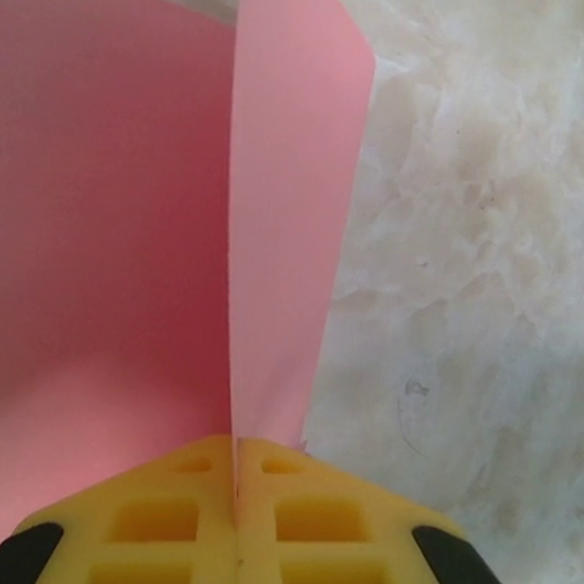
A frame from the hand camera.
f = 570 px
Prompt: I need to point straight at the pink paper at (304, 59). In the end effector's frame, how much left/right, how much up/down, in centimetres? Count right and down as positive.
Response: 1.6, -5.6

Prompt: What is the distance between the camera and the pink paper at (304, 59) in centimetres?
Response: 13.4

